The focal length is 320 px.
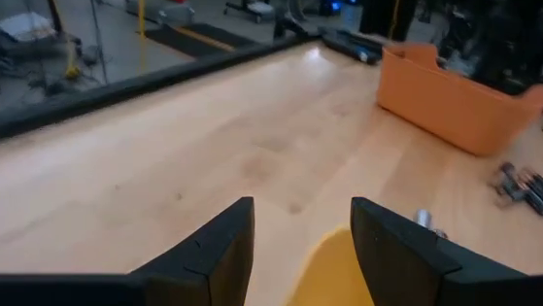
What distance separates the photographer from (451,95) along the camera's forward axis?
36.7 centimetres

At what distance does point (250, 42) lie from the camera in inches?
134.43

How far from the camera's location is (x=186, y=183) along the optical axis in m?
0.271

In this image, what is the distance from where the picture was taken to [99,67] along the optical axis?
233.7 cm

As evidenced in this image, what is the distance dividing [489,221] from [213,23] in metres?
3.985

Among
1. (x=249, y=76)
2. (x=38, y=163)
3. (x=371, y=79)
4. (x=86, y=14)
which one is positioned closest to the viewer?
(x=38, y=163)

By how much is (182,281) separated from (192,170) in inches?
9.52

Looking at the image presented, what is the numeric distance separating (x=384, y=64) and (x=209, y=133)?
254mm

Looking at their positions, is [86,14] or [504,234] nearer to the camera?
[504,234]

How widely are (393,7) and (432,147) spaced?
394.7 cm

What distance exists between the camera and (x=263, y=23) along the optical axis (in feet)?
13.418

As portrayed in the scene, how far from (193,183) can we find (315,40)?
544 millimetres

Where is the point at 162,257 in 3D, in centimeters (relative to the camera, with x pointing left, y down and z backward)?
(2.2, 2.2, -6.4)

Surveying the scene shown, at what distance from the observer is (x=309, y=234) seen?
0.242 meters

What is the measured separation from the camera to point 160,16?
140.18 inches

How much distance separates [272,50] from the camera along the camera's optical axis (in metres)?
0.593

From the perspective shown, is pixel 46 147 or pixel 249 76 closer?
pixel 46 147

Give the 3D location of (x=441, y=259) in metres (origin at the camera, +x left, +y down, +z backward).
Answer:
(-0.035, 0.022, -0.064)

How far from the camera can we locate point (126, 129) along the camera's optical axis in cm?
32.4

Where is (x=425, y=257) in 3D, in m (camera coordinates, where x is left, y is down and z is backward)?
(-0.033, 0.022, -0.065)

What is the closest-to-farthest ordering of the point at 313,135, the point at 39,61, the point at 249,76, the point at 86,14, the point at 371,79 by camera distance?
the point at 313,135
the point at 249,76
the point at 371,79
the point at 39,61
the point at 86,14

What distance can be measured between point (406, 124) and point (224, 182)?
0.274m

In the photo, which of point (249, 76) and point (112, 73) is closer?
point (249, 76)
